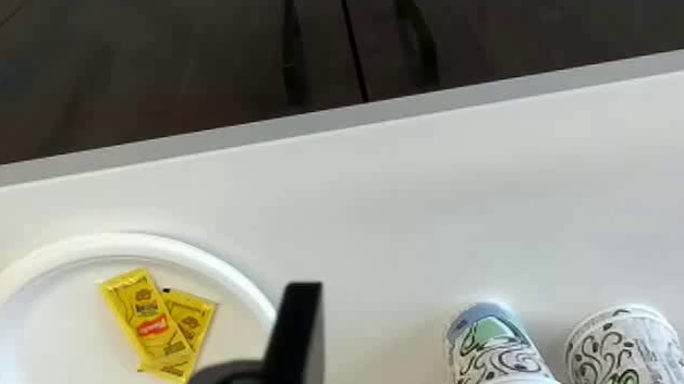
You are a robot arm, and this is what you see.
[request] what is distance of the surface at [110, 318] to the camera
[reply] 57.9 cm
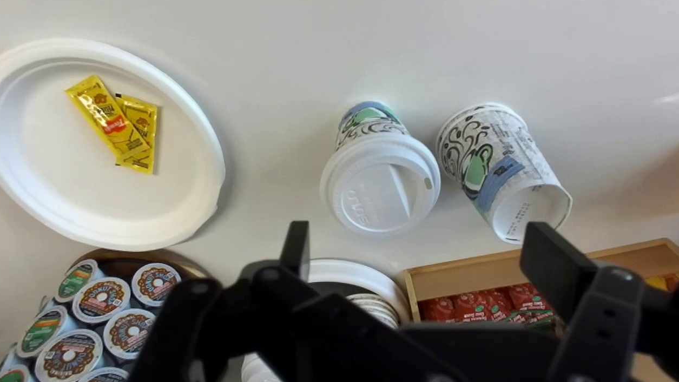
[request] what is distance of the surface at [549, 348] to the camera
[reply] 8.8 cm
